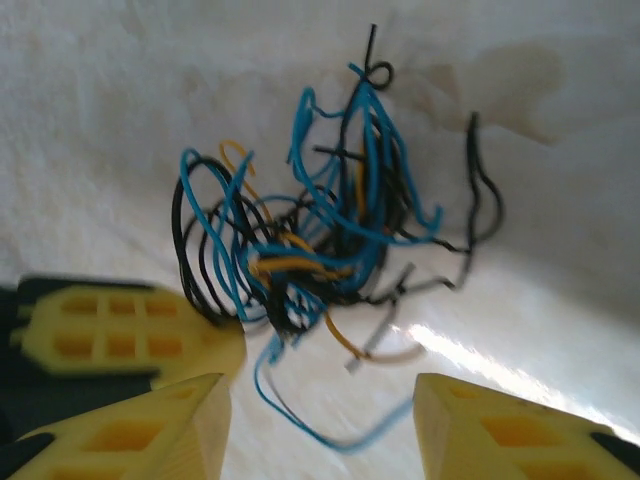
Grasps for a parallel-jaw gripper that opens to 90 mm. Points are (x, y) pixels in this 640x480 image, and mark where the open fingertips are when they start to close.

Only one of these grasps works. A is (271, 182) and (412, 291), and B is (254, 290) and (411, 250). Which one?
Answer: A

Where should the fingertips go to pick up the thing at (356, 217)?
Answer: [[259, 222], [409, 255]]

